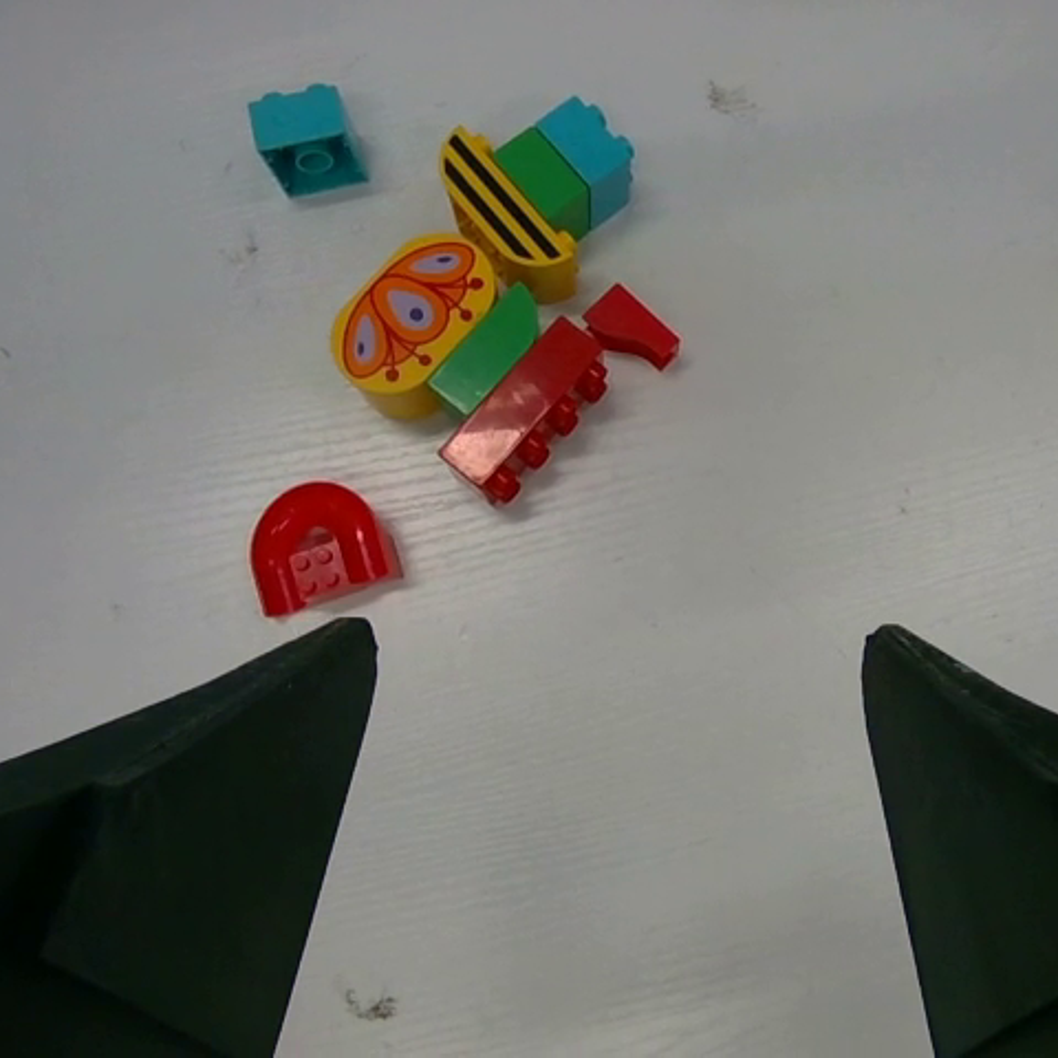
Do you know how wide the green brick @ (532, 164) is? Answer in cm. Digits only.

1.9

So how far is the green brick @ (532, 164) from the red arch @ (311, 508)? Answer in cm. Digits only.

14.2

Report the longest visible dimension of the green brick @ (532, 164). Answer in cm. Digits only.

3.9

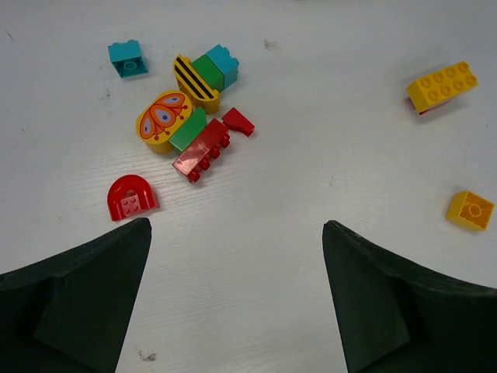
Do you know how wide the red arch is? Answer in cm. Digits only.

4.5

